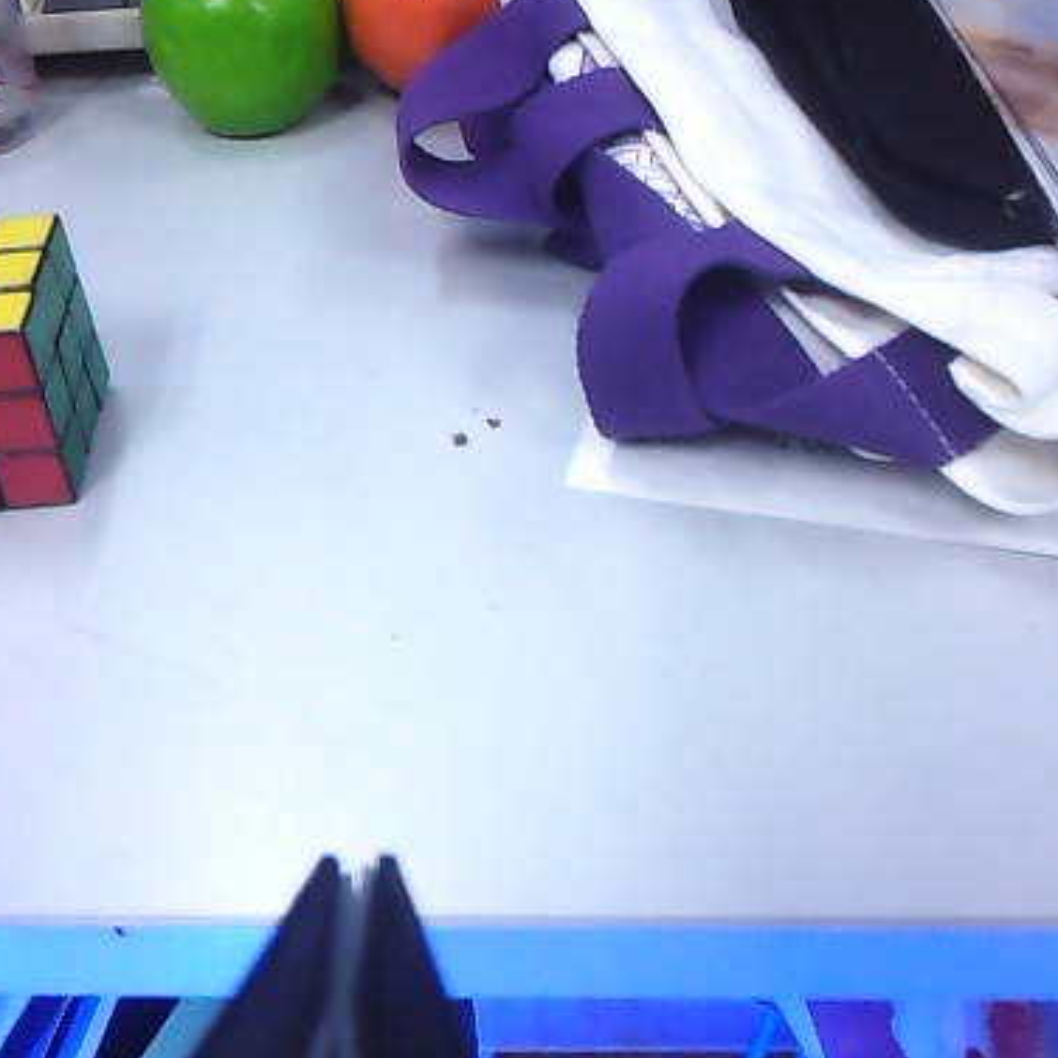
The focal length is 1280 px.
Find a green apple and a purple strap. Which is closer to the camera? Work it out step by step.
Green apple: at (243, 12), depth ≈ 48.8 cm
Purple strap: at (687, 355), depth ≈ 30.4 cm
Compare the depths: 30.4 < 48.8
Closer to the camera: purple strap
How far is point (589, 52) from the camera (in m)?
0.396
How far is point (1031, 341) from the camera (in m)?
0.290
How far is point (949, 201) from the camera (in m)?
0.348
